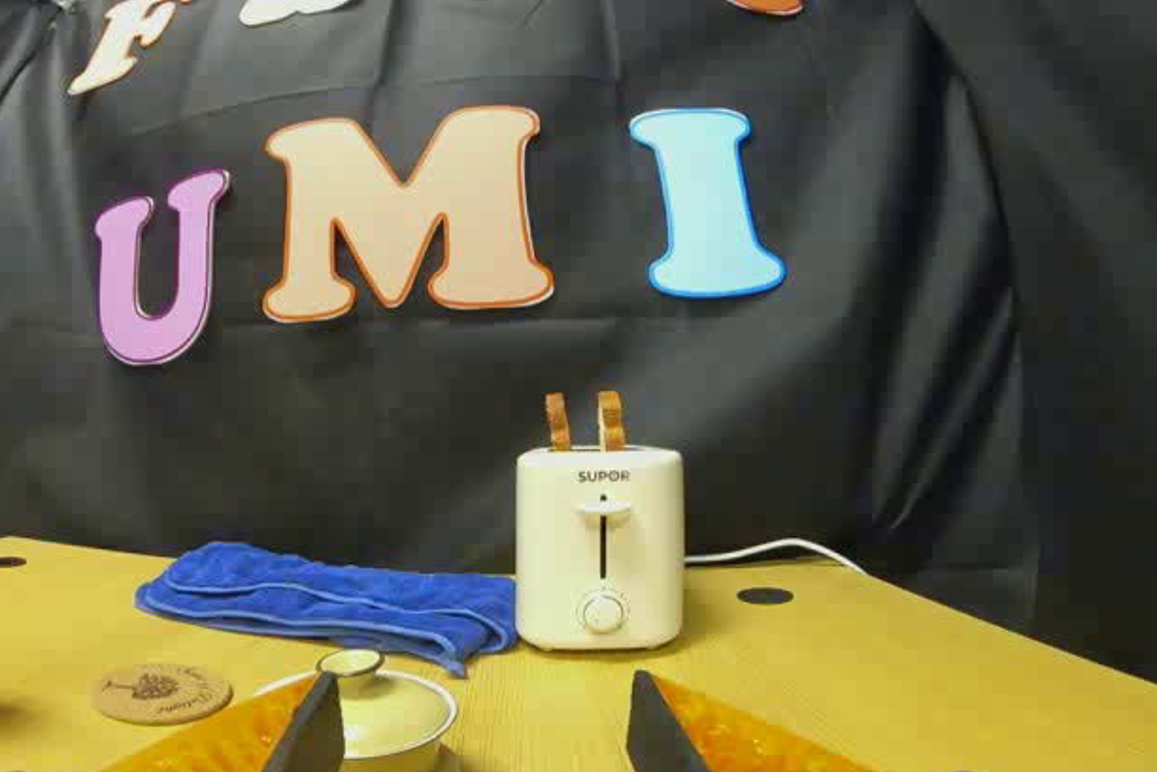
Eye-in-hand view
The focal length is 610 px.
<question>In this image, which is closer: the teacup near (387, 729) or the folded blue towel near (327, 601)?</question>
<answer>The teacup is nearer the lens.</answer>
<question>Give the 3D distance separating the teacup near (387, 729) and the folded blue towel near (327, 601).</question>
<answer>Around 30.4 centimeters, point to point.</answer>
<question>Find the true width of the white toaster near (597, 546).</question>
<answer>12.9 centimeters wide.</answer>
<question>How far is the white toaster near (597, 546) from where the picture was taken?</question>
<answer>I'd estimate 43.5 centimeters.</answer>
